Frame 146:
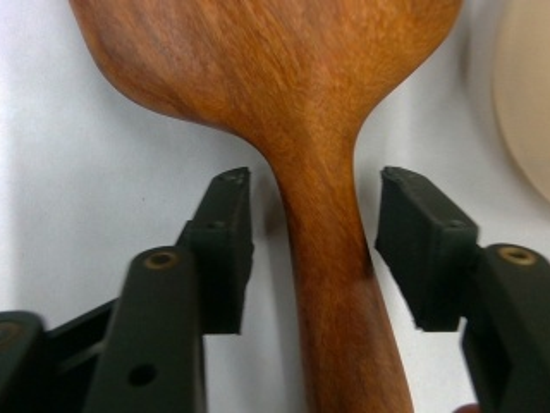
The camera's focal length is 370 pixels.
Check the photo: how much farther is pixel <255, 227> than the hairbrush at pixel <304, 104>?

Roughly 0.04 m

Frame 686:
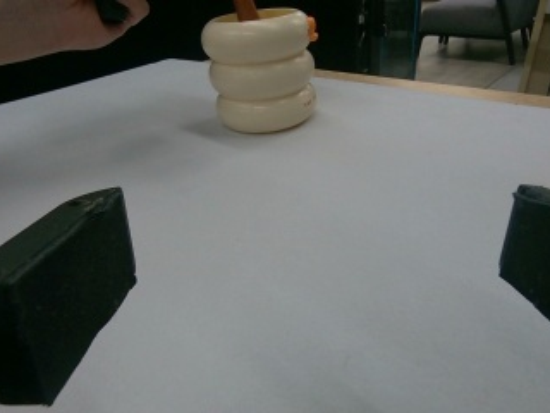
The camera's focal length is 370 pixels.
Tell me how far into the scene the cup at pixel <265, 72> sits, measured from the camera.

Roughly 0.33 m

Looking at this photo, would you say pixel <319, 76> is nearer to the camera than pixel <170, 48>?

Yep

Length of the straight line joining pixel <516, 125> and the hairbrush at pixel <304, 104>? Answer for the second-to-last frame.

Roughly 0.07 m

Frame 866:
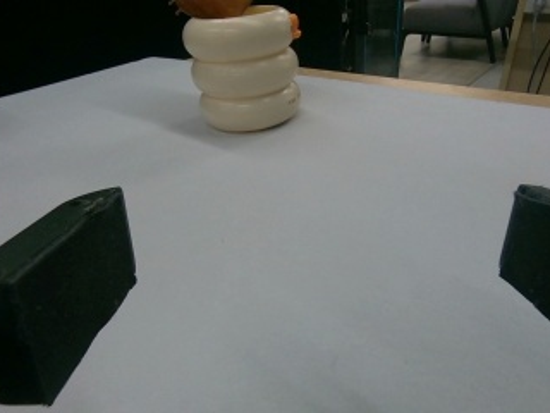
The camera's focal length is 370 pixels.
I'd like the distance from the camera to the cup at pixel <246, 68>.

Roughly 0.33 m

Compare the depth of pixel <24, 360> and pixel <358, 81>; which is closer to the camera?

Pixel <24, 360>

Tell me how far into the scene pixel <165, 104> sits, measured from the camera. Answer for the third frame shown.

Roughly 0.47 m

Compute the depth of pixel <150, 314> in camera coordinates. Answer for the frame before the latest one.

Roughly 0.19 m

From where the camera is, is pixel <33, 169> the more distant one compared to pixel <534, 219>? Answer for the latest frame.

Yep

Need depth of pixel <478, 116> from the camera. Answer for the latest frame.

Roughly 0.34 m

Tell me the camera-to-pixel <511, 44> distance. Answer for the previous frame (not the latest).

Roughly 2.92 m

